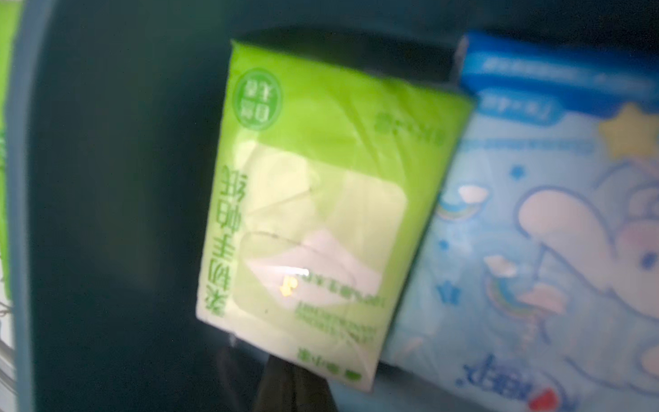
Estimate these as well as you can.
<question>From this vantage point, how far off is the glossy lime-green pack at pixel (322, 217)?</question>
<answer>Its depth is about 6.6 cm.</answer>
<question>Determine whether the blue pack at pixel (565, 233) is positioned at a distance of less than 9.8 cm from the camera. Answer yes or no.</question>
<answer>yes</answer>
<question>Looking at this photo, what's the depth of the surface at (518, 273)?</question>
<answer>It's roughly 6.9 cm from the lens.</answer>
